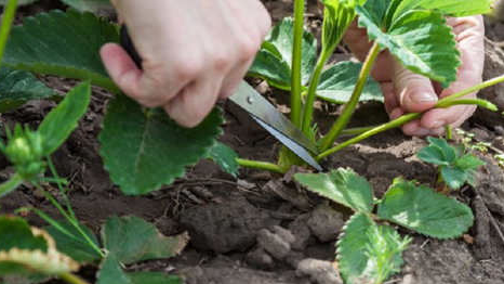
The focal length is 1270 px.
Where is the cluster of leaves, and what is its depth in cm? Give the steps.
Position in the image: (380, 239)
Edges: (295, 178), (471, 223)
Size in the image = √((471 - 295)² + (223 - 178)²) = 182 px
True size ≈ 10.5 cm
Depth = focal length × true size / size in the image = 1270 × 10.5 / 182 = 73.3 cm
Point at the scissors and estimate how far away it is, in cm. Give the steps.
Position in the image: (254, 112)
Edges: (122, 34), (321, 168)
Size in the image = √((321 - 122)² + (168 - 34)²) = 240 px
True size ≈ 14.3 cm
Depth = focal length × true size / size in the image = 1270 × 14.3 / 240 = 75.7 cm
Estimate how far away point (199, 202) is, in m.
0.770
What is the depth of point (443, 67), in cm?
70.6
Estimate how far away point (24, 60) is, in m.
0.702
